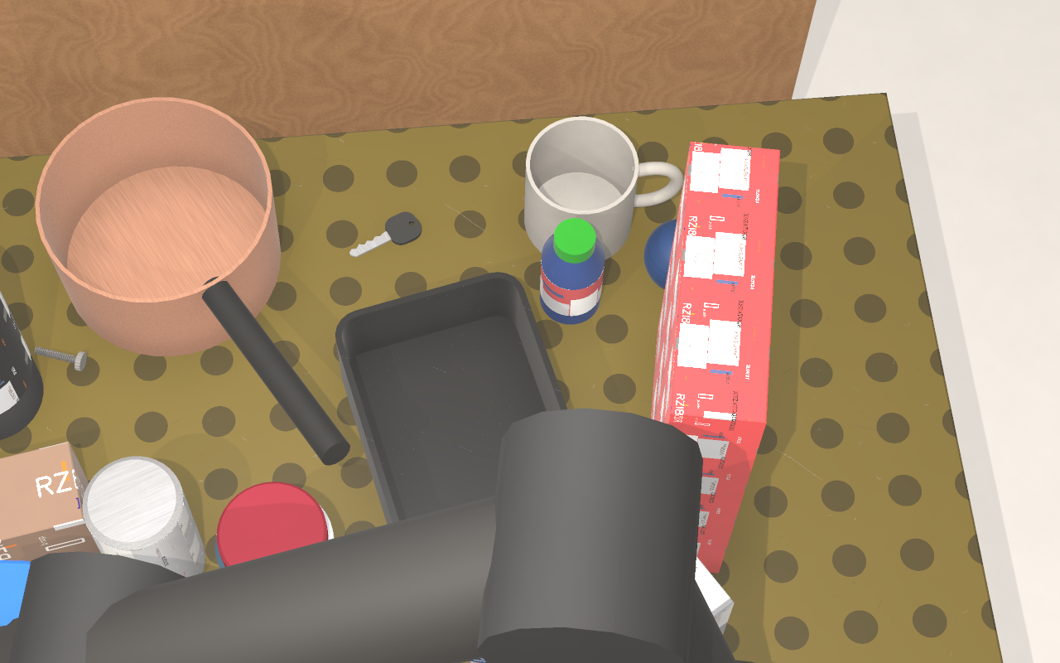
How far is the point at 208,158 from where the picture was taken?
1.543 metres

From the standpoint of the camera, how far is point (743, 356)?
1.199 metres

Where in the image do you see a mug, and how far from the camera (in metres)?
[588, 181], 1.561 metres

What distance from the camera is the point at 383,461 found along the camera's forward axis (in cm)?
145.8

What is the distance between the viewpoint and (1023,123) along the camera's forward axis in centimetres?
232.9

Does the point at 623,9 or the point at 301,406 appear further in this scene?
the point at 623,9

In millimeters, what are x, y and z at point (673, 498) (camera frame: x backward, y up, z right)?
(-894, -75, 64)

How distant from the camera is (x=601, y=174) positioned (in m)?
1.558

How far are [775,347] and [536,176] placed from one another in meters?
0.224

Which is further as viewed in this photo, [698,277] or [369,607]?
[698,277]

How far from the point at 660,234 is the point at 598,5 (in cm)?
44.0

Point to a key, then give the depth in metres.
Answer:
(392, 233), 1.539 metres

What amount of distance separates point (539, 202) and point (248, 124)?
599 mm

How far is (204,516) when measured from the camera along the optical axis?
1.440 m

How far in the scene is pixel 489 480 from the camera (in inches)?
57.19

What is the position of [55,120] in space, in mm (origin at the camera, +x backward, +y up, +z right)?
(-1948, 205, -461)

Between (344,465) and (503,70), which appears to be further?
(503,70)

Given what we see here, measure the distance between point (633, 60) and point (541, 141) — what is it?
0.483 metres

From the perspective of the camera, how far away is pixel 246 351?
4.545 ft
